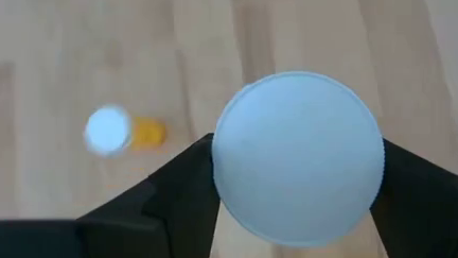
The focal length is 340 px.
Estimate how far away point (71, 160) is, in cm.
25.9
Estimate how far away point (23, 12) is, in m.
0.284
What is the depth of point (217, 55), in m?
0.259
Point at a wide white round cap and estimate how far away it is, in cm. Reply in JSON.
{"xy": [297, 145], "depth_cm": 8.8}
